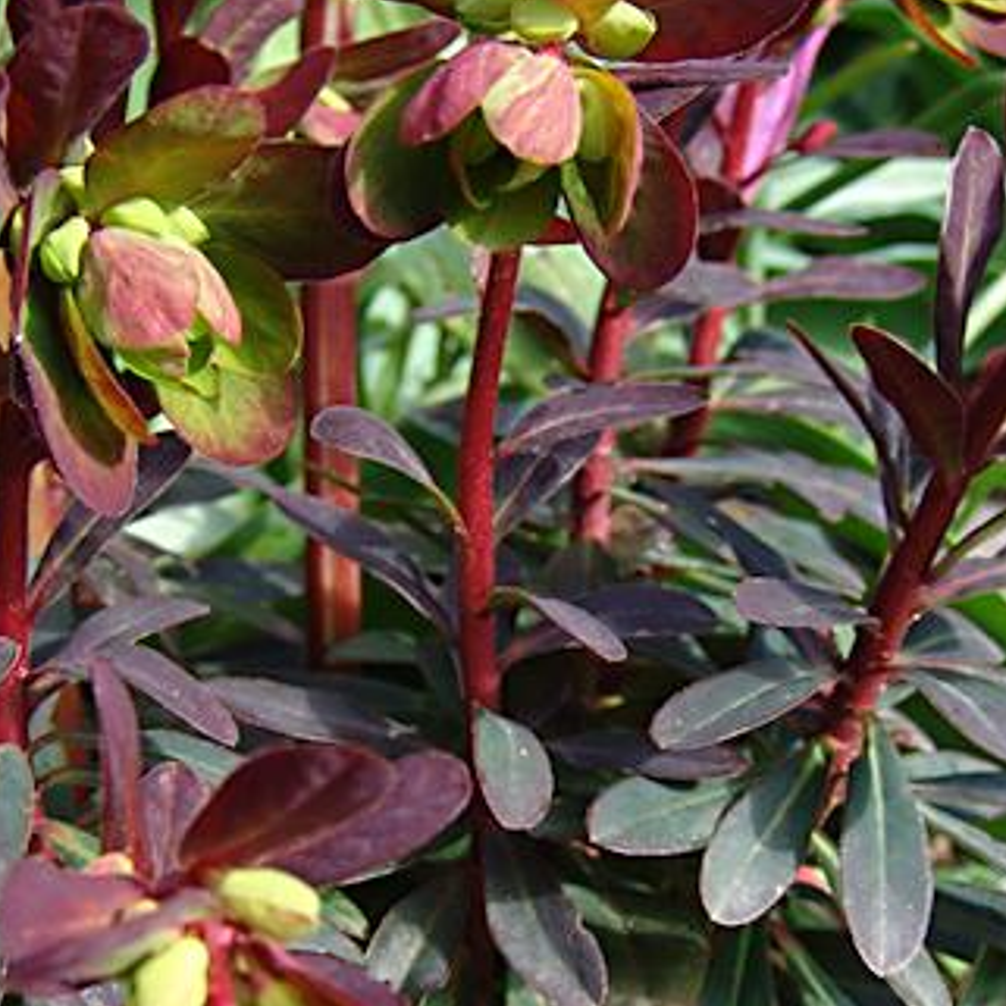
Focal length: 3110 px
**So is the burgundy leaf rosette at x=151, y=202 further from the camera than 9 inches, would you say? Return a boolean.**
True

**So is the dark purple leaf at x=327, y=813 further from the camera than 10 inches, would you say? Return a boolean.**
True

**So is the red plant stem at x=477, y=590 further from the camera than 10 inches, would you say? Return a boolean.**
True

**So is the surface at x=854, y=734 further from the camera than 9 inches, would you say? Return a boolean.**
True

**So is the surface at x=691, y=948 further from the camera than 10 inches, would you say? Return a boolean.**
True

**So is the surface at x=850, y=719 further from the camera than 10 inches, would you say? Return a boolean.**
True

